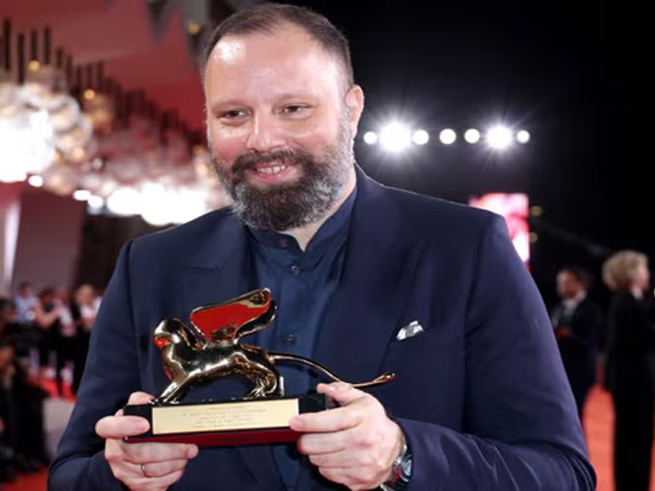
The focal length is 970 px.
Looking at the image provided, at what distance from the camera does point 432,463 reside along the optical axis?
1.25m

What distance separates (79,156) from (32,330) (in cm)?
350

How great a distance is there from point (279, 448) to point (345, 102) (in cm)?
56

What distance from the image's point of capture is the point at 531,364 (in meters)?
1.45

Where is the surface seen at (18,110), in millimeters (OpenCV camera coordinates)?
(-2078, -907, 6496)

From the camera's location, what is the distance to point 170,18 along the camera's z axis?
38.9 ft

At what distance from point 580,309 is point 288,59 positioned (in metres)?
6.28

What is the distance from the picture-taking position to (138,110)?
14759mm

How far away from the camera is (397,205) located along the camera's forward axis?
1.65 meters

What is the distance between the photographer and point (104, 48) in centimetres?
1146

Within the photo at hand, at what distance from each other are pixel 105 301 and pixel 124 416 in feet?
1.44

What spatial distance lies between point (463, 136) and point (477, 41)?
1.52m

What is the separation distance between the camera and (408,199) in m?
1.67

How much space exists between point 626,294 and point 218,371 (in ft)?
19.2

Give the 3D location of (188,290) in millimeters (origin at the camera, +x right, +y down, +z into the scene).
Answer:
(-232, 74, 1609)

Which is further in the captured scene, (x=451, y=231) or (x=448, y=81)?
(x=448, y=81)

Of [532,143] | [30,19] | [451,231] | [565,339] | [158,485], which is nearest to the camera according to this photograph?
[158,485]

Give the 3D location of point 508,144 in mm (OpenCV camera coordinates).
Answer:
(2670, -1488, 14389)

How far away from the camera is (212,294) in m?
1.59

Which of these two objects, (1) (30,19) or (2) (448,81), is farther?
(2) (448,81)

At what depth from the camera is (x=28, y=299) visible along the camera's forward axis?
44.0 feet

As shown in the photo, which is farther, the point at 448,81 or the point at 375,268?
the point at 448,81

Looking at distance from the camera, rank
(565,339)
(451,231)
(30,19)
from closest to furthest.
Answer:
(451,231) → (565,339) → (30,19)
